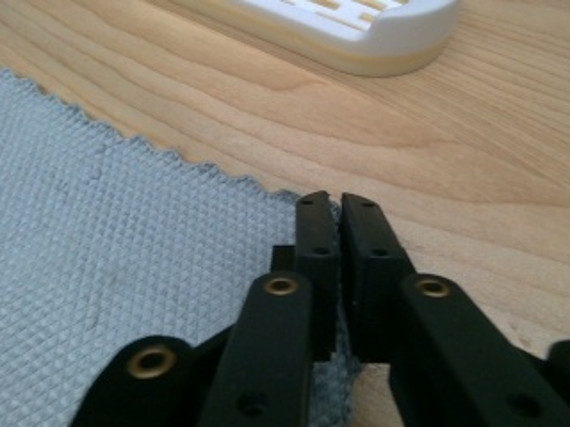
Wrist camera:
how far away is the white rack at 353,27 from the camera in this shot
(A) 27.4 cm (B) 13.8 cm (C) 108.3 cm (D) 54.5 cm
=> B
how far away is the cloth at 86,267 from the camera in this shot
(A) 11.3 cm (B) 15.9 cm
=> A
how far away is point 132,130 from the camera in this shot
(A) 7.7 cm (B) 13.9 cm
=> B
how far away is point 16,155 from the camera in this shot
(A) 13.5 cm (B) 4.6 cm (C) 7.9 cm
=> A
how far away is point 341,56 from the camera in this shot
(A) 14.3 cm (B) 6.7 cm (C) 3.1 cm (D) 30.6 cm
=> A
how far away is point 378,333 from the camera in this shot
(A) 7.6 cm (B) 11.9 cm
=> A
